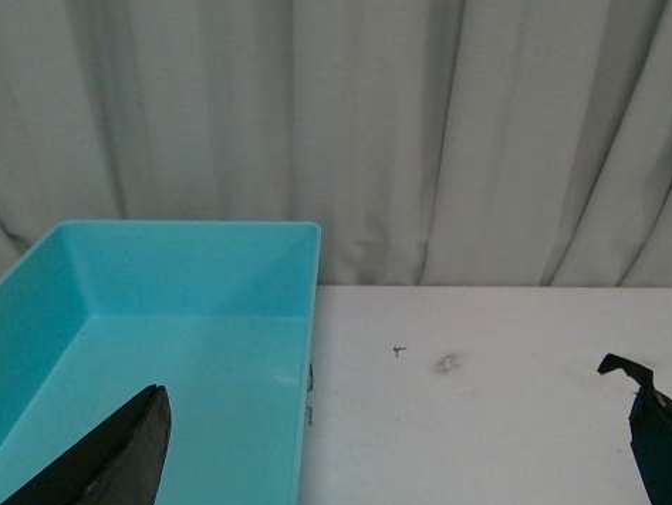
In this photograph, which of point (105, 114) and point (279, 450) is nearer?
point (279, 450)

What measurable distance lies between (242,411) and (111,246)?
20.4 cm

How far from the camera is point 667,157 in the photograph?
0.53 m

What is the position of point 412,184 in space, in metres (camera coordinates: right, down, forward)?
(0.072, -0.064, 0.535)

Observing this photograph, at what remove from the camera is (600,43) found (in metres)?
0.46

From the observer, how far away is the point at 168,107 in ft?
1.62

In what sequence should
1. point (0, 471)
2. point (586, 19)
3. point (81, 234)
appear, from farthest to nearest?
1. point (81, 234)
2. point (586, 19)
3. point (0, 471)

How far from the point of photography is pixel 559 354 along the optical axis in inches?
20.47

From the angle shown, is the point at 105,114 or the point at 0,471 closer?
the point at 0,471

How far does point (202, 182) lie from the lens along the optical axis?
53.2 cm

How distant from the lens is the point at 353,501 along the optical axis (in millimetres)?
380

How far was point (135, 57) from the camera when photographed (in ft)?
1.55

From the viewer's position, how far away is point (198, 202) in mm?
545

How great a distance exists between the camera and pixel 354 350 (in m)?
0.52

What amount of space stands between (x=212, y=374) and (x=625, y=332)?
1.300 feet

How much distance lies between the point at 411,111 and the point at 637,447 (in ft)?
1.41

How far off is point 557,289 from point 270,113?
358 mm

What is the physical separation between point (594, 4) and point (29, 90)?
47.0 cm

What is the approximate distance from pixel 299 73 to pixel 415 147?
0.403ft

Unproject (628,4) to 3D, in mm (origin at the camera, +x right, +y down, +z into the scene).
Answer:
(239, -202, 464)

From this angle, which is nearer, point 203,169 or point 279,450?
point 279,450

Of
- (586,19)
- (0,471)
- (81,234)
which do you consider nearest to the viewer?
(0,471)

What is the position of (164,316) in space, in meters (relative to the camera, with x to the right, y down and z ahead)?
(-0.170, 0.063, 0.558)
